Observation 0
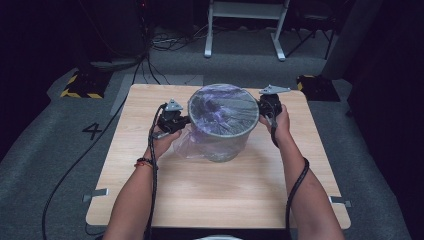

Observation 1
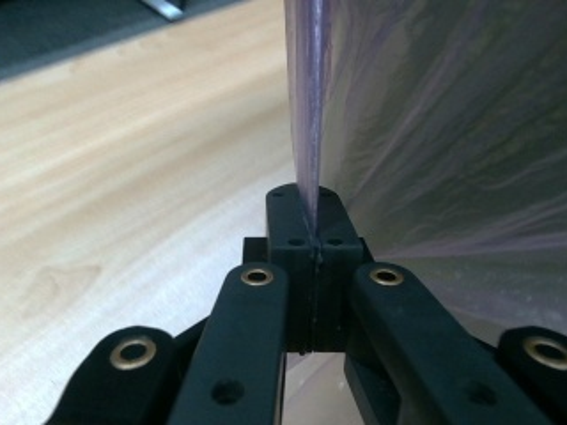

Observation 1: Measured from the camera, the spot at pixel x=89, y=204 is 21 centimeters away.
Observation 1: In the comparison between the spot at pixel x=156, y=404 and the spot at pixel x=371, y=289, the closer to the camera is the spot at pixel x=156, y=404.
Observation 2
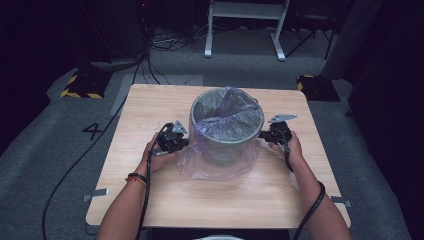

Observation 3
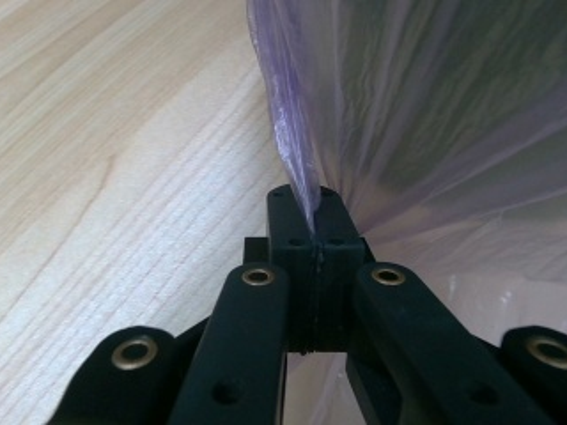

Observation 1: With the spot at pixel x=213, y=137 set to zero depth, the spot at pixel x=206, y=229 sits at -5 centimeters.
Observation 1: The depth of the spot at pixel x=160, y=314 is 18 centimeters.
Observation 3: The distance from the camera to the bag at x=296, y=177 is 11 centimeters.
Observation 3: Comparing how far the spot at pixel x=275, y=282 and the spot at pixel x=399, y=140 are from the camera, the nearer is the spot at pixel x=275, y=282.
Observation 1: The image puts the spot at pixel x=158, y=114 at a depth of 26 centimeters.
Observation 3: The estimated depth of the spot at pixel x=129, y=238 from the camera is 13 centimeters.
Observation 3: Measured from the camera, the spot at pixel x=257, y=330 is 6 centimeters away.
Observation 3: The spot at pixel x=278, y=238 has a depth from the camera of 9 centimeters.
